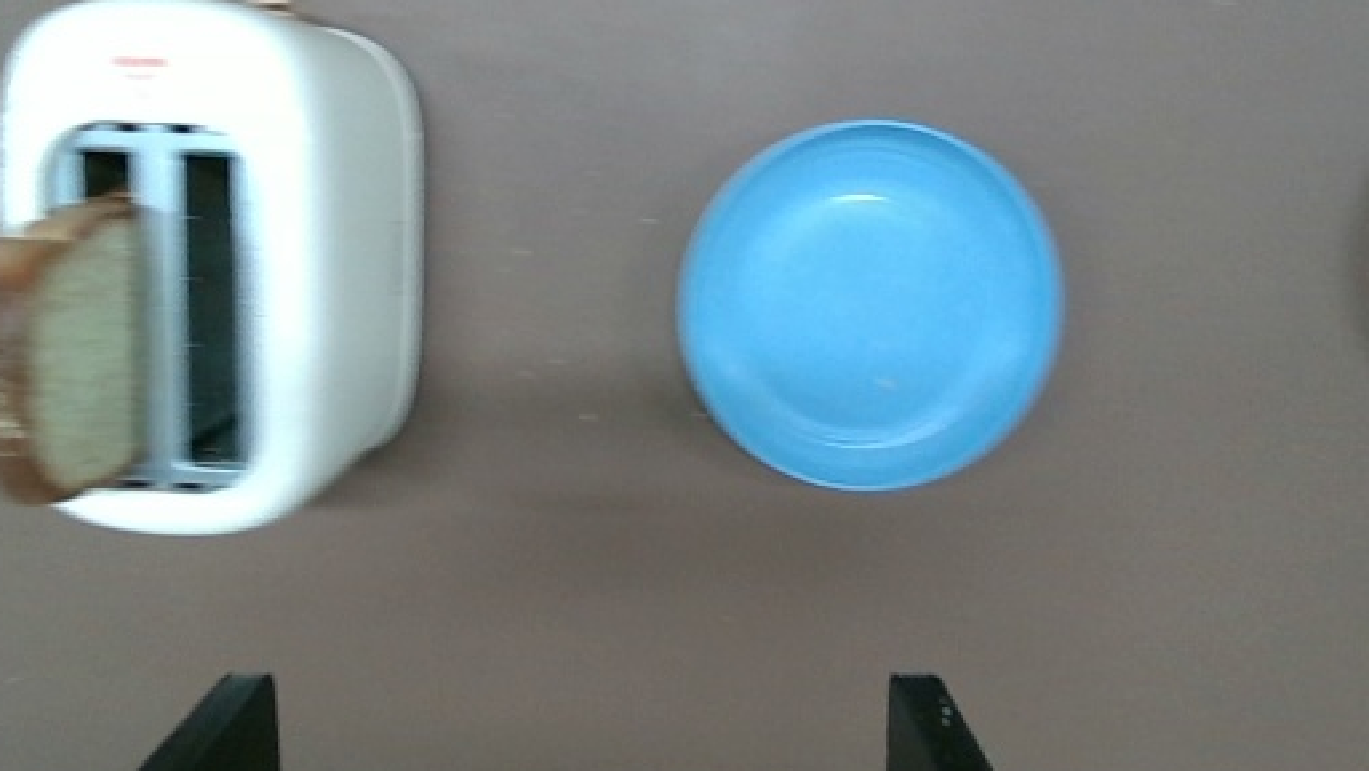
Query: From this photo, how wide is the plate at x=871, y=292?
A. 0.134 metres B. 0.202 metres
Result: B
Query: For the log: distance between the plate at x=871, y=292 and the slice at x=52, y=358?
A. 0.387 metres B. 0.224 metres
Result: A
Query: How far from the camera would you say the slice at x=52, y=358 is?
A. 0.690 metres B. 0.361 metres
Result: B
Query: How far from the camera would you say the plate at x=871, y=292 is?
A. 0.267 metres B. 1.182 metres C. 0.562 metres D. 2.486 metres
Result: C
